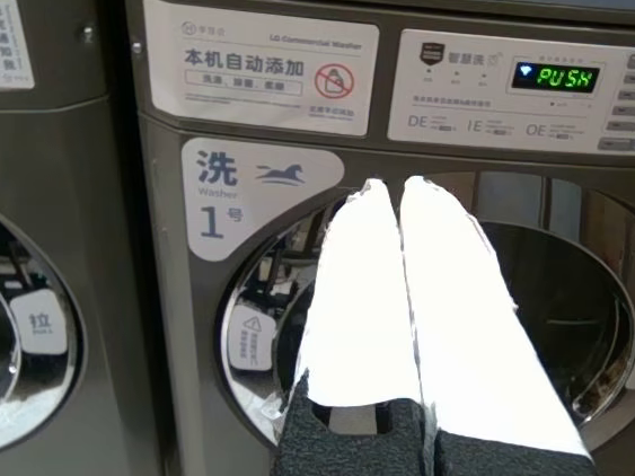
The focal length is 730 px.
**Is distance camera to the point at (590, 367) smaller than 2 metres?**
Yes.

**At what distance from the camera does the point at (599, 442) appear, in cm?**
92.7 centimetres.

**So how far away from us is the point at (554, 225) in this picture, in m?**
0.703 metres.

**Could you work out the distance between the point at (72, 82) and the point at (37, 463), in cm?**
59.6 centimetres.

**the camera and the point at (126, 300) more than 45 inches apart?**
No.

